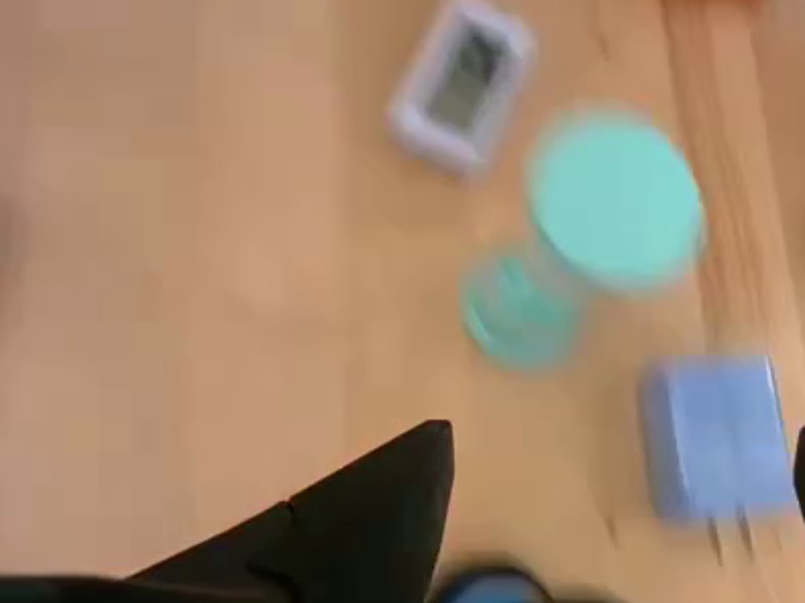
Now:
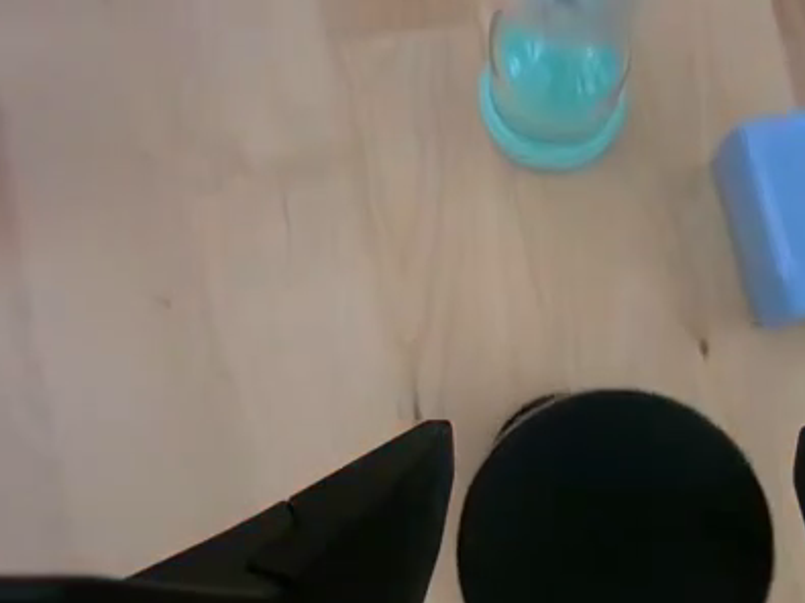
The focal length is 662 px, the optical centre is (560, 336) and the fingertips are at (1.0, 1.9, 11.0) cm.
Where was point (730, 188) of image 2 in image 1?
[649, 407]
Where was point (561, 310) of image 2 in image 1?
[504, 478]
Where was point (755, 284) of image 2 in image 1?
[659, 486]
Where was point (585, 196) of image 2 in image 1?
[533, 388]
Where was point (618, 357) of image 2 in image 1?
[545, 525]
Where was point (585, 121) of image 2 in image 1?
[545, 331]
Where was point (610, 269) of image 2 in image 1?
[546, 451]
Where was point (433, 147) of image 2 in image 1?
[416, 325]
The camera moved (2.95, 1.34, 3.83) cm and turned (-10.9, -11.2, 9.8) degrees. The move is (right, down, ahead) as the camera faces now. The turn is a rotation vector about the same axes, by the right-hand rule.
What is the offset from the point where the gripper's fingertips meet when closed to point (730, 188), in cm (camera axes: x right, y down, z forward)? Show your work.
In image 1: (649, 407)
Lens distortion: small
Without the rotation = (649, 407) rotated by (10.9, 11.2, -9.8) degrees = (786, 253)
Shift in y = 253 - 188 = 65 px
Pixels from centre = 253 - 336 = -83 px
Depth = (focal length * move down - pixels from centre * move ahead) / shift = (662 * 1.34 - (-83) * 3.83) / 65 = (887.08 - (-317.89)) / 65 = 1204.97 / 65 = 18.5 cm
Right of the camera = (x - centre x) * depth / focal length = (730 - 560) * 18.5 / 662 = 4.8 cm
Down from the camera = (y - centre y) * depth / focal length = (188 - 336) * 18.5 / 662 = -4.1 cm
From the fingertips = (right, down, depth) - fingertips = (4.8, -4.1, 18.5) - (1.0, 1.9, 11.0) = (3.8, -6.0, 7.5) cm
Between the fingers? no
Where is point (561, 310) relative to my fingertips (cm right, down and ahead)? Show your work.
In image 1: (504, 478)
Lens distortion: small
Without the rotation = (504, 478) rotated by (10.9, 11.2, -9.8) degrees = (647, 347)
Shift in x = 647 - 561 = 86 px
Pixels from centre = 647 - 560 = 87 px
Depth = (focal length * move right - pixels from centre * move ahead) / shift = (662 * 2.95 - 87 * 3.83) / 86 = (1952.9 - 333.21) / 86 = 1619.69 / 86 = 18.8 cm
Right of the camera = (x - centre x) * depth / focal length = (561 - 560) * 18.8 / 662 = 0.0 cm
Down from the camera = (y - centre y) * depth / focal length = (310 - 336) * 18.8 / 662 = -0.7 cm
From the fingertips = (right, down, depth) - fingertips = (0.0, -0.7, 18.8) - (1.0, 1.9, 11.0) = (-1.0, -2.6, 7.8) cm
Between the fingers? no
